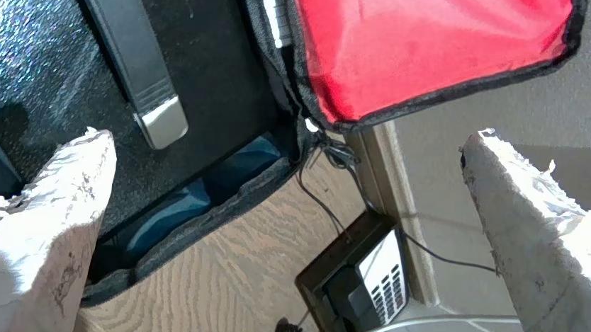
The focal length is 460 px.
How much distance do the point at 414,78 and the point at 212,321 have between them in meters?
0.392

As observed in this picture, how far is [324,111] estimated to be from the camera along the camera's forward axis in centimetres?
32.4

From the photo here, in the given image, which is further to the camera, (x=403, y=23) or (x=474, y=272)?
(x=474, y=272)

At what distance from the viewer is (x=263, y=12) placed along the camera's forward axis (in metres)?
0.286

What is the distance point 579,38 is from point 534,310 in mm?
290

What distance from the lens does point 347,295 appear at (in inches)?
23.60

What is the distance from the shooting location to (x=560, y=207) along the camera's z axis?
0.094m

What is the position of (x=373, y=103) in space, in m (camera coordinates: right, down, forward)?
(0.052, -0.042, 0.318)

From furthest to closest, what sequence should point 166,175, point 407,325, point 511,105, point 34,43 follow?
point 407,325 > point 511,105 > point 166,175 > point 34,43

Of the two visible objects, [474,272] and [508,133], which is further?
[474,272]

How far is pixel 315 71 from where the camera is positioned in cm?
30.3

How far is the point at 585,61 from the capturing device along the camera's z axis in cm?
34.6

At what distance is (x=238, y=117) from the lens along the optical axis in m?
0.312

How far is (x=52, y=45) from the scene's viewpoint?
0.226 m

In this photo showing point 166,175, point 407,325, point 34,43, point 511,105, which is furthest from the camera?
point 407,325

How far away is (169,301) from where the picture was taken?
504 millimetres

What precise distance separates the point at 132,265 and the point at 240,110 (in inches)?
4.84

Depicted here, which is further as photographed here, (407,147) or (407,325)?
(407,325)

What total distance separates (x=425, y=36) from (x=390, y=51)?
0.078 feet

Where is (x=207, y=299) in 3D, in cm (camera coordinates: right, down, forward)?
(-10.5, 16.0, 54.2)

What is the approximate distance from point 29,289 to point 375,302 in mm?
668

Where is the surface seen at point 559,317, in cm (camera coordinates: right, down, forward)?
(4.7, 2.7, 8.6)
